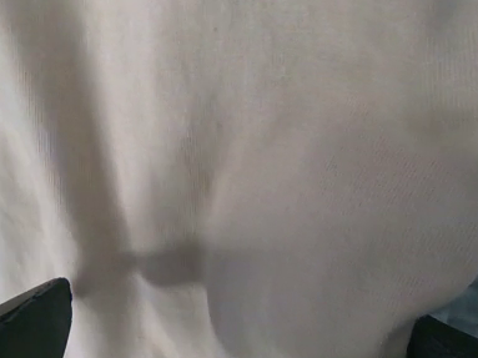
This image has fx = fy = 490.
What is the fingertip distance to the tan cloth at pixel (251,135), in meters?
roughly 0.049m
